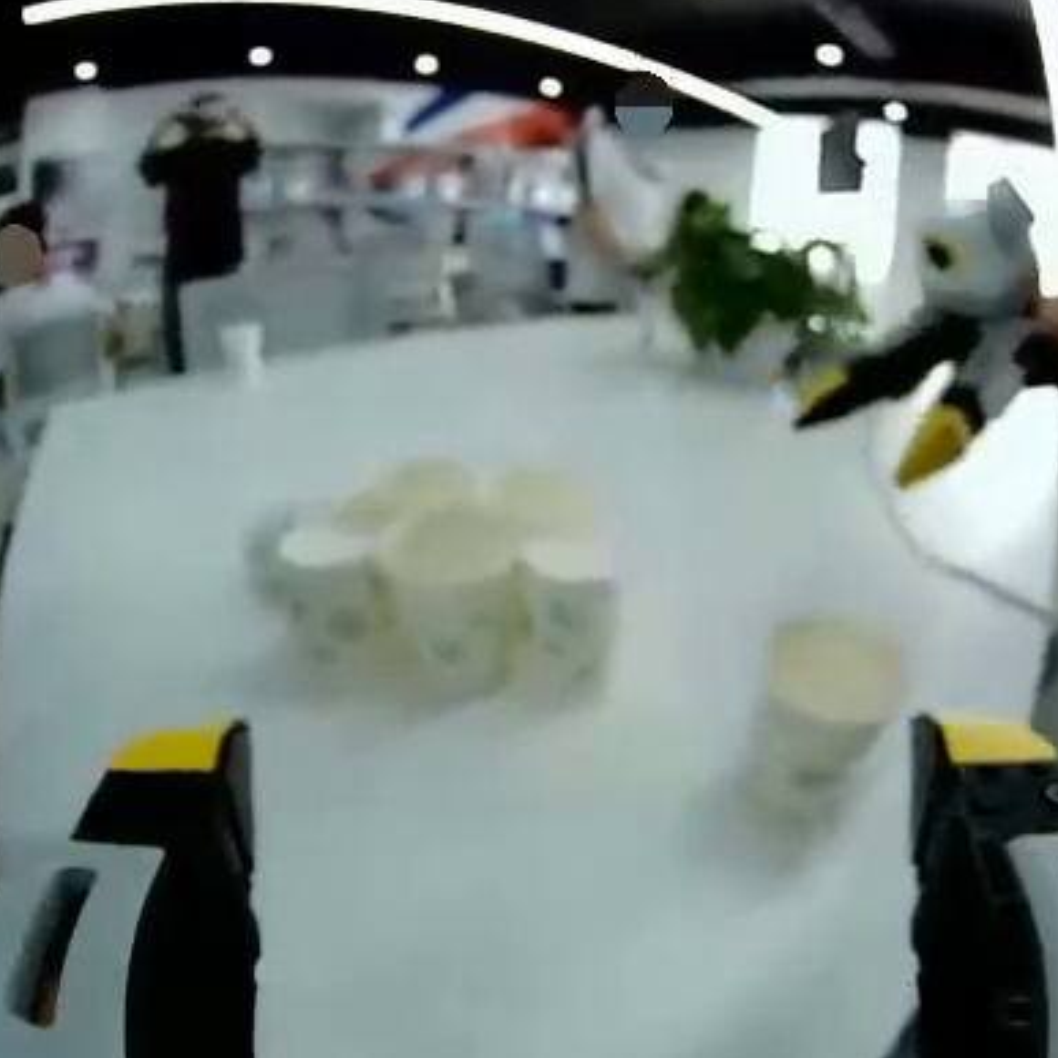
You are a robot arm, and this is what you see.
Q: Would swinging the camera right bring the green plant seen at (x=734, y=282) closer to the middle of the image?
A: Yes
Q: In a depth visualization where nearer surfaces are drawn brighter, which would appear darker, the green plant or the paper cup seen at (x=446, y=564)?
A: The green plant
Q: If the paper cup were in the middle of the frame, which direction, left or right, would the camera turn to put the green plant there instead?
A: Right
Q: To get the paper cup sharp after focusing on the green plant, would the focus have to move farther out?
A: No
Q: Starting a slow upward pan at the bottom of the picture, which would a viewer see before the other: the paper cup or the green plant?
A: The paper cup
